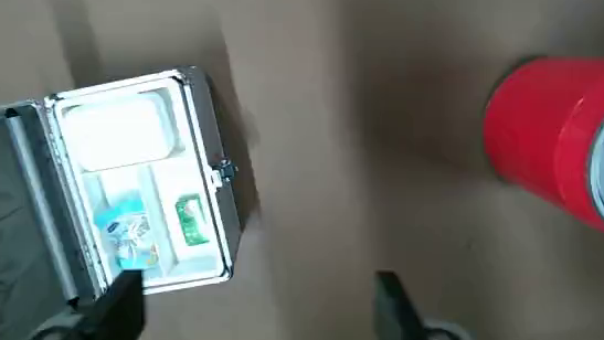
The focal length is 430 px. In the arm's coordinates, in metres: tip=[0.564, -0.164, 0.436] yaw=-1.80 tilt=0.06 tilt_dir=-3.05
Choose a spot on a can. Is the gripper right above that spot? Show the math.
Can: at (561, 114)
Going straight down, the gripper lands at: (278, 121)
Error right in the picture: about 0.296 m
Error up in the picture: about 0.026 m
Picture right, in the arm's axes = (cos(yaw), sin(yaw)) = (cos(-1.80), sin(-1.80)) = (-0.227, -0.974)
Picture up, in the arm's axes = (-sin(yaw), cos(yaw)) = (0.974, -0.227)
Move = error right * picture right + error up * picture up = 0.296 * (-0.227, -0.974) + 0.026 * (0.974, -0.227) = (-0.042, -0.294) m
Target = tip + move = (0.564, -0.164) + (-0.042, -0.294) = (0.522, -0.458) m
Distance to move = sqrt((-0.042)^2 + (-0.294)^2) = 0.297 m
Lined up (within 0.02 m)? 0.297 >= 0.02, so no
